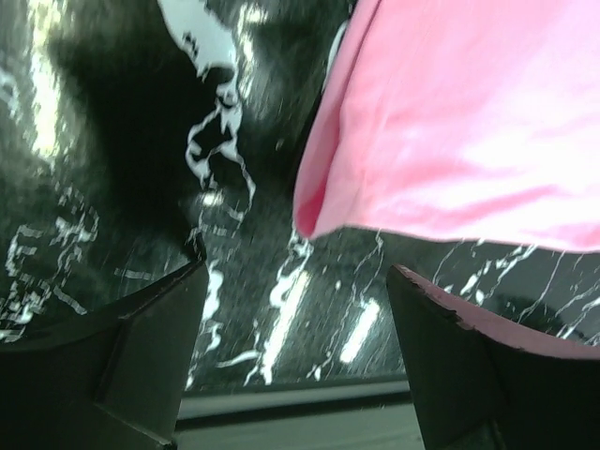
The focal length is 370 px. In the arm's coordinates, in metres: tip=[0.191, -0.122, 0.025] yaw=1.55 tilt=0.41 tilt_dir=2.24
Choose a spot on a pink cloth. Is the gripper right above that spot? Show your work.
Pink cloth: at (457, 126)
Spot straight below the gripper: (283, 248)
Error right in the image ≈ 0.077 m
Error up in the image ≈ 0.050 m
Image right, in the arm's axes = (cos(yaw), sin(yaw)) = (cos(1.55), sin(1.55)) = (0.021, 1.000)
Image up, in the arm's axes = (-sin(yaw), cos(yaw)) = (-1.000, 0.021)
Move = error right × image right + error up × image up = 0.077 × (0.021, 1.000) + 0.050 × (-1.000, 0.021) = (-0.048, 0.078) m
Goal = tip + move = (0.191, -0.122) + (-0.048, 0.078) = (0.143, -0.044) m
Length of the move = √((-0.048)² + 0.078²) = 0.092 m
Lined up (within 0.02 m)? 0.092 ≥ 0.02, so no
